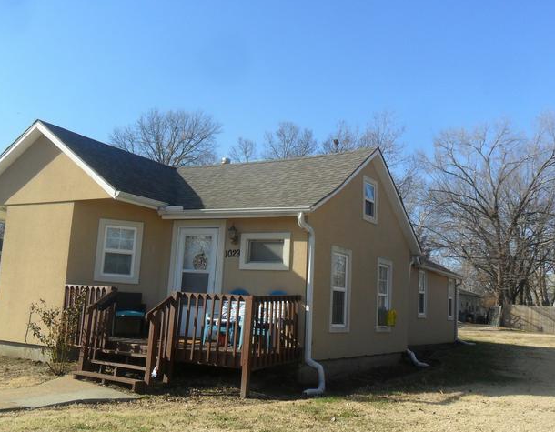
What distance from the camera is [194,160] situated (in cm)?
3874

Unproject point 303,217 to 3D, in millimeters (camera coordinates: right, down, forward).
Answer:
(454, 33, 9694)

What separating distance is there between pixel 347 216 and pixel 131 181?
4.52 m

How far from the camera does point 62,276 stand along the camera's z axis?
10287 millimetres

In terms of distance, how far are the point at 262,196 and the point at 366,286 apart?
336 centimetres

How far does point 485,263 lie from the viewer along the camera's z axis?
38.0 metres

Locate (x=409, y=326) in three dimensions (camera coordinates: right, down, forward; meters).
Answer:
(4.10, 3.42, 17.17)

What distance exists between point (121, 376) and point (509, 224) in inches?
1344

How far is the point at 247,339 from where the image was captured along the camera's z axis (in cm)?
824

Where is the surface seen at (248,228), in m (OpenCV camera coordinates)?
(-0.55, 0.25, 10.48)

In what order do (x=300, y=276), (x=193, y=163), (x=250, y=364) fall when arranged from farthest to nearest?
(x=193, y=163) > (x=300, y=276) > (x=250, y=364)

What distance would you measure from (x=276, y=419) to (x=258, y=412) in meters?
0.45

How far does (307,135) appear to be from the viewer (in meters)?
38.2

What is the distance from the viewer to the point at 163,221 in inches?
451

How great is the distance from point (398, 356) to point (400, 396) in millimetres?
4828

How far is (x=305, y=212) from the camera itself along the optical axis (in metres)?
9.58

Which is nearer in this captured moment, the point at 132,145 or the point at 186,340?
the point at 186,340

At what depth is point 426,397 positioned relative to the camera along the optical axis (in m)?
9.43

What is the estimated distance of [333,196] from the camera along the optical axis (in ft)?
35.2

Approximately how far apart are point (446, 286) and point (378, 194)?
31.9ft

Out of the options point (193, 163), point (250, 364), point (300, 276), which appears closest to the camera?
point (250, 364)

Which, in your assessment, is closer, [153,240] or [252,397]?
[252,397]

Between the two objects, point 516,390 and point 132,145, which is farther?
point 132,145
